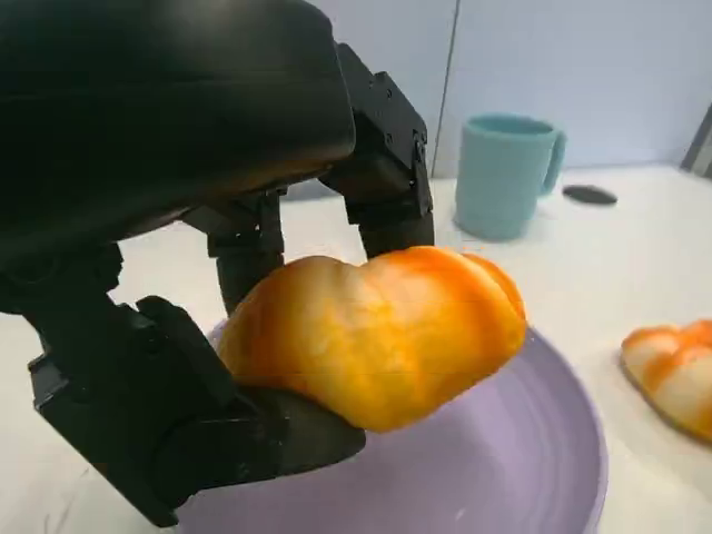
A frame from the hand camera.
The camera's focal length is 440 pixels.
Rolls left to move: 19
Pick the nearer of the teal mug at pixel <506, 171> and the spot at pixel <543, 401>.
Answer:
spot at pixel <543, 401>
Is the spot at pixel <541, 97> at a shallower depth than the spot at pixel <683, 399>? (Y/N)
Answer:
N.
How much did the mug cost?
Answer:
Can't tell from the photo.
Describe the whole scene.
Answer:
A black robotic gripper holds a golden-brown, bread-like item above a light purple plate on a white surface. A light teal mug stands near the back beside a dark oval object, and another bread-like item is partly visible at the right edge. Behind them is a pale wall or panel.
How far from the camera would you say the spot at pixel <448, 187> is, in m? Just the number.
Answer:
0.471
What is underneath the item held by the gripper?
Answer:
A light purple plate is underneath it.
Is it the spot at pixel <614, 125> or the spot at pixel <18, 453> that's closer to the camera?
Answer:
spot at pixel <18, 453>
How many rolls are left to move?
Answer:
19 rolls
